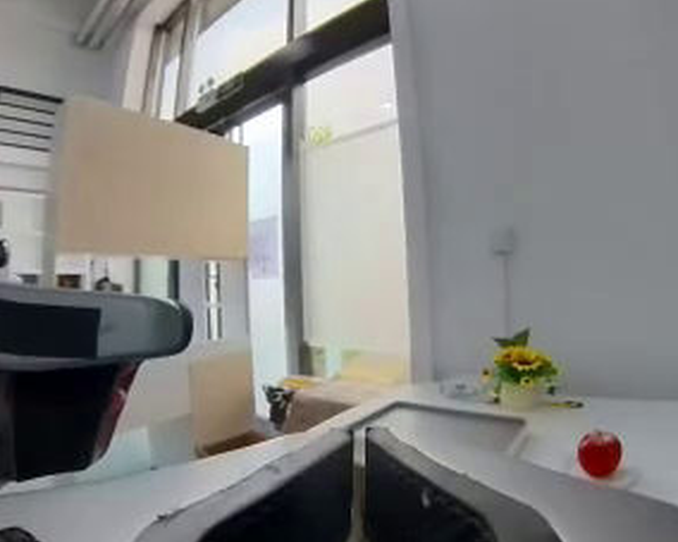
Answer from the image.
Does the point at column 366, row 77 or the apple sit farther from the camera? the point at column 366, row 77
